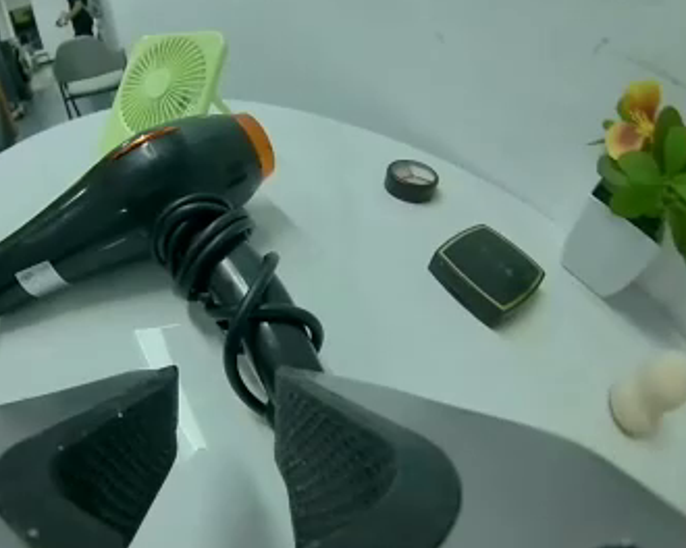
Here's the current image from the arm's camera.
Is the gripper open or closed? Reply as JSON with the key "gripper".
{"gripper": "open"}

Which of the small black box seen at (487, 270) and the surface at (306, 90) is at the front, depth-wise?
I'd say the small black box seen at (487, 270).

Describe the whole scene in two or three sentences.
A black hair dryer with an orange-tipped end and its cord wrapped around the handle lies on a white table, in front of a light green fan. To the right are a small round black item, a black box with a gold-coloured line around its top, a flowering plant in a white pot and a pale knobbly object. The jaws of a gripper reach in from the bottom, and a chair and part of a person can be seen in the background at the top left.

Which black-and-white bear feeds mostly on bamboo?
The giant panda

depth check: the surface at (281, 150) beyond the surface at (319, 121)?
no

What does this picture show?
A robot gripper is held over a white table with a black hair dryer, a green fan, a potted flower and a few small items on it.

